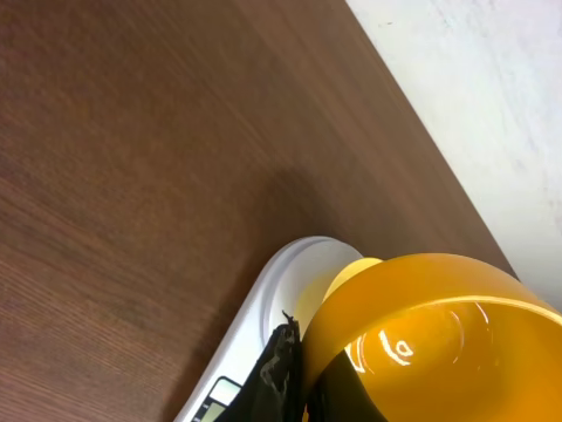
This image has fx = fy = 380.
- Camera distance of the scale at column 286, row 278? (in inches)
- 12.7 inches.
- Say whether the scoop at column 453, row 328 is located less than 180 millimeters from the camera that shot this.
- Yes.
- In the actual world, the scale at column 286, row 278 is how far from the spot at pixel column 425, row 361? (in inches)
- 9.0 inches.
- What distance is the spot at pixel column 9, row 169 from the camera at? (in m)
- 0.244 meters.
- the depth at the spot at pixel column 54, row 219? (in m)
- 0.255 meters.
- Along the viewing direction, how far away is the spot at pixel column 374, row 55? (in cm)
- 48.4 centimeters.
